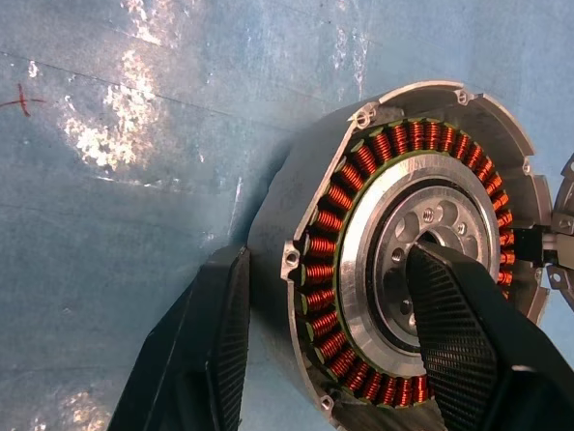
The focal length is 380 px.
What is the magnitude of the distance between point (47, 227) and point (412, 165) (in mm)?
93

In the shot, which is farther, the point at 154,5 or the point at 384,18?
the point at 384,18

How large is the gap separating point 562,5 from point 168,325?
0.825 ft

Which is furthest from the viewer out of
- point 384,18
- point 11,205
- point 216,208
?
point 384,18

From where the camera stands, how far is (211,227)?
0.108 meters

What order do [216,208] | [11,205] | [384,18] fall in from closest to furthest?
1. [11,205]
2. [216,208]
3. [384,18]

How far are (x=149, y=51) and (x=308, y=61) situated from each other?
1.96 inches

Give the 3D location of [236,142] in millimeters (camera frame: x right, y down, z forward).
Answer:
(-15, -21, 111)

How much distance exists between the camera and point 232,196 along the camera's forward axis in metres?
0.110

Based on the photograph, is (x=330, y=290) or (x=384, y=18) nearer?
(x=330, y=290)

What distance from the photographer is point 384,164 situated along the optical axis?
0.100m

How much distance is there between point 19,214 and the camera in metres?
0.087

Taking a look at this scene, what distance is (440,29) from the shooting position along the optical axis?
0.500 ft

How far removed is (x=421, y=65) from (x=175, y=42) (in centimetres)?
9.5

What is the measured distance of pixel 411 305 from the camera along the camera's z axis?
0.340ft

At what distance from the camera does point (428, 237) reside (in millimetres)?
110

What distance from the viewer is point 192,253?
10.6cm

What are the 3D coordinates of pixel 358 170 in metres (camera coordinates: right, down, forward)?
(0.018, -0.011, 0.097)

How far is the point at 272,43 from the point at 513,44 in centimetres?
13.2

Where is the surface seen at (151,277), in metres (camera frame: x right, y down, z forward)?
(-0.036, 0.017, 0.101)

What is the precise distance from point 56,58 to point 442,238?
0.111 m

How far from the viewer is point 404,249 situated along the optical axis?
103 mm

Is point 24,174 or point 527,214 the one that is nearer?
point 24,174
